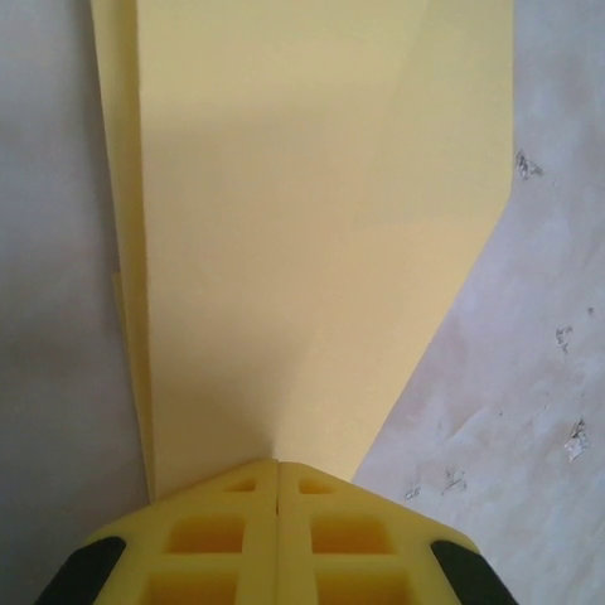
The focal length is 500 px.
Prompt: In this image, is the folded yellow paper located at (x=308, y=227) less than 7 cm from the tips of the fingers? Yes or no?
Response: yes

